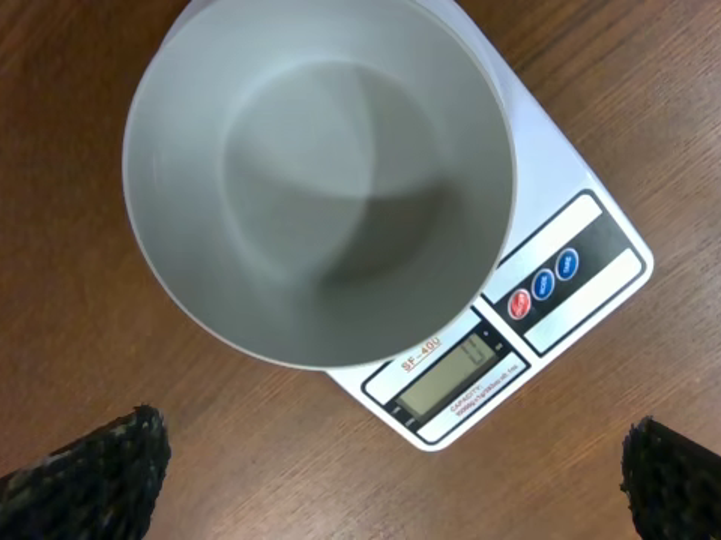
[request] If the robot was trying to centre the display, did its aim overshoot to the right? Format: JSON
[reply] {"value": "no"}
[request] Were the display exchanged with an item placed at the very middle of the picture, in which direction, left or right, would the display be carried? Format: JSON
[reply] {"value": "left"}
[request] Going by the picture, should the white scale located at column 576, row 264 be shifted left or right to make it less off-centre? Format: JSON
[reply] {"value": "left"}
